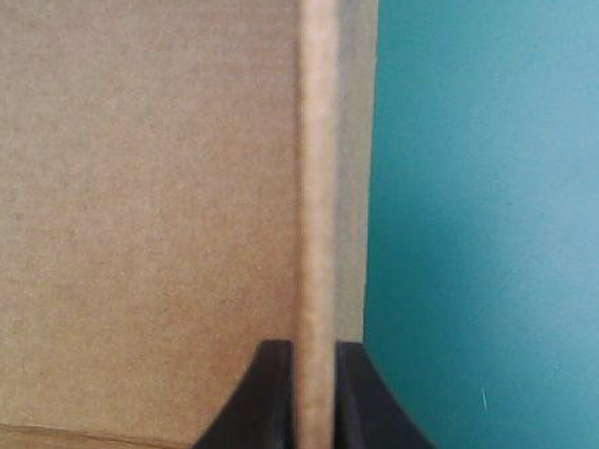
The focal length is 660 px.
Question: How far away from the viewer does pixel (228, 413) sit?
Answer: That's 0.092 metres.

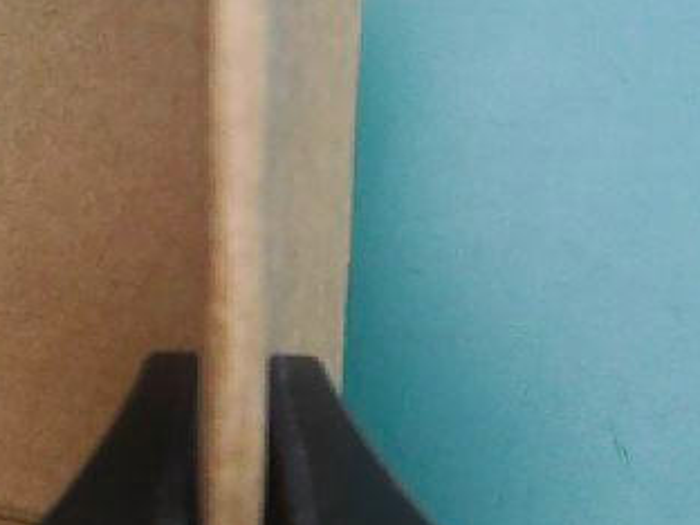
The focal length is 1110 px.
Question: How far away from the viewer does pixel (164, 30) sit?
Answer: That's 0.164 metres.

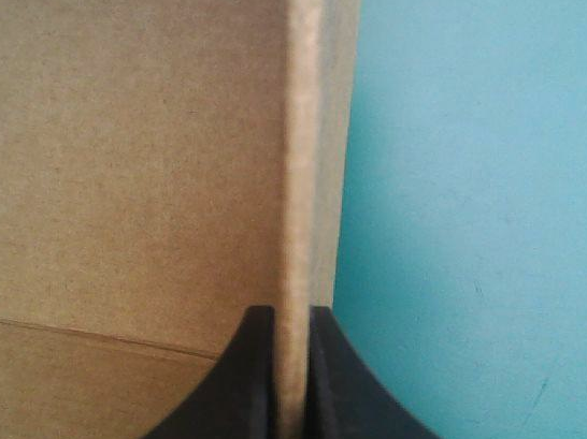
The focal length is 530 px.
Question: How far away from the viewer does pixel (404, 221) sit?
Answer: That's 0.277 metres.

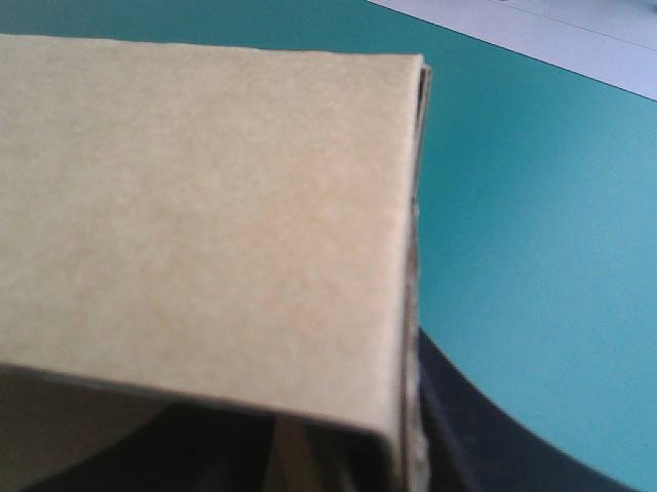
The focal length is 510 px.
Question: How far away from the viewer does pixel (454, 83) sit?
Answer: That's 0.421 metres.

